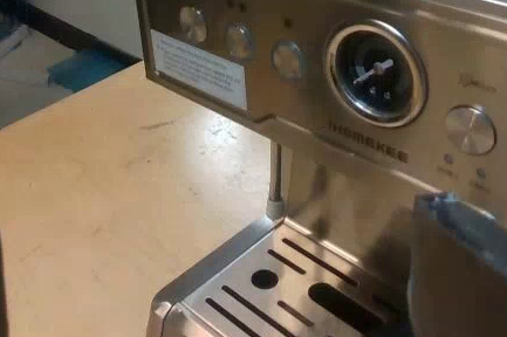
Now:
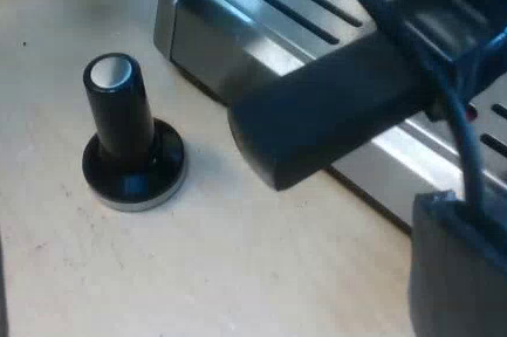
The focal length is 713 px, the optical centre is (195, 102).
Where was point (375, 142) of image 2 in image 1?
out of view
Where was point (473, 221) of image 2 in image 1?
on the gripper
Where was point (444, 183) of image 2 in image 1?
out of view
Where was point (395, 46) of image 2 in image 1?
out of view
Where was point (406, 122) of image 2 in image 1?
out of view
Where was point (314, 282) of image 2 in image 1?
out of view
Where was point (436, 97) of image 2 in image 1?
out of view
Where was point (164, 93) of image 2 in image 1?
out of view
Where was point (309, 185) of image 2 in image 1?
out of view
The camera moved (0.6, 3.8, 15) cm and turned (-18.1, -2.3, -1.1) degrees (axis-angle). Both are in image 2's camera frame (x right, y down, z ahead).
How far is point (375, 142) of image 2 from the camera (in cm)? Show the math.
In image 1: out of view, so can't triangulate
Depth by eye ≈ 28.6 cm
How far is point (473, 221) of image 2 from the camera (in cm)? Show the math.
In image 1: it moves with the camera, so can't triangulate
Depth by eye ≈ 9.7 cm
